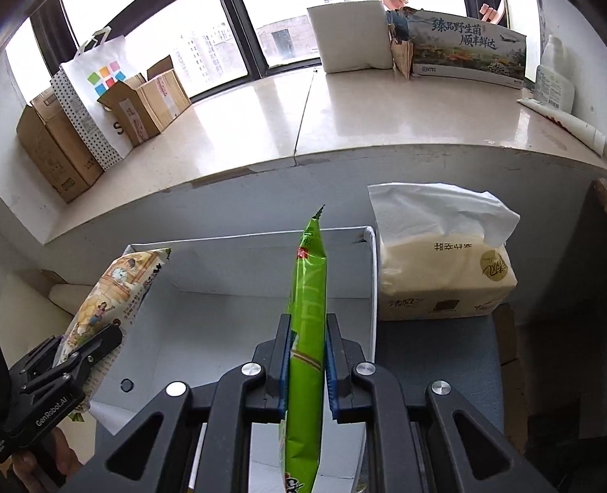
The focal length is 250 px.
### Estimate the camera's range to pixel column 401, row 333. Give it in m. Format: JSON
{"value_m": 0.233}

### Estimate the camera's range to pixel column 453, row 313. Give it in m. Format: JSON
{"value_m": 0.213}

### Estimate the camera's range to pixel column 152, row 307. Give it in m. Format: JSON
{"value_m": 0.286}

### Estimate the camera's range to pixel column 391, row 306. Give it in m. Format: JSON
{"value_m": 0.209}

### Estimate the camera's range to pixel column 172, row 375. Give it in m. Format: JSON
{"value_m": 0.258}

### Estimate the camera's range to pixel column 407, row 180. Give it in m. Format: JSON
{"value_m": 0.252}

